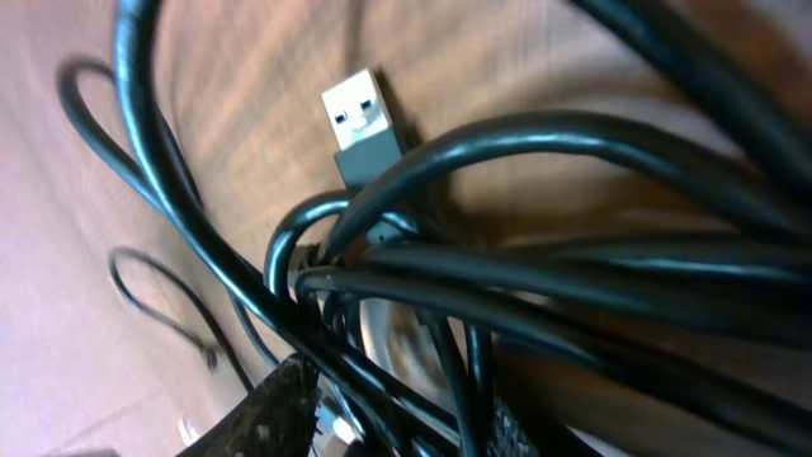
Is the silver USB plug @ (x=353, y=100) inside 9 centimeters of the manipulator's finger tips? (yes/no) yes
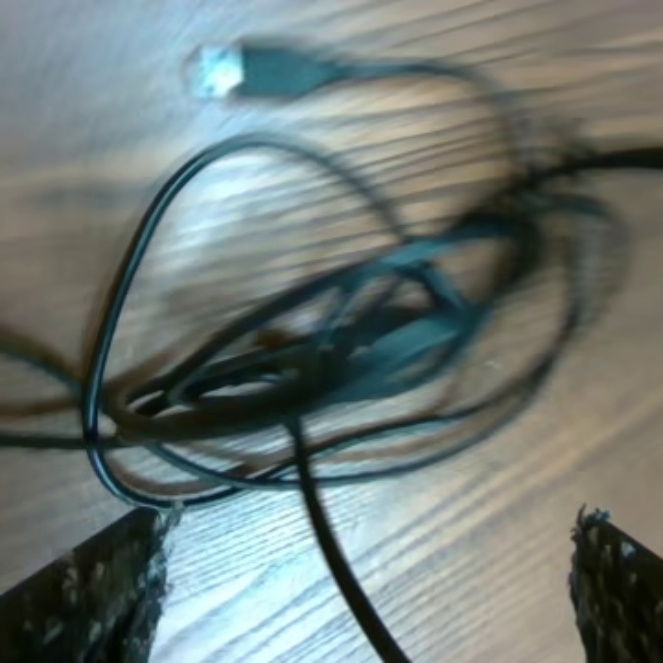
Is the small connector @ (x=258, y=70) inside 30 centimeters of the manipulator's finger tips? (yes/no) yes
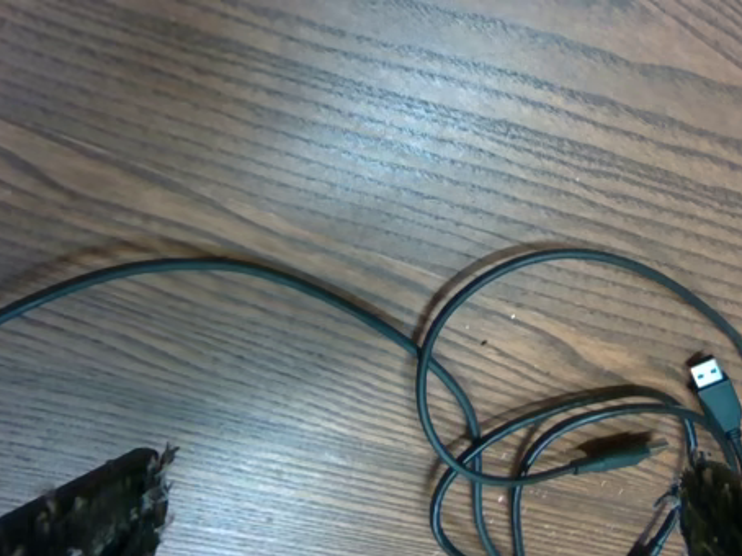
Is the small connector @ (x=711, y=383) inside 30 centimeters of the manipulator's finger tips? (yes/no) yes
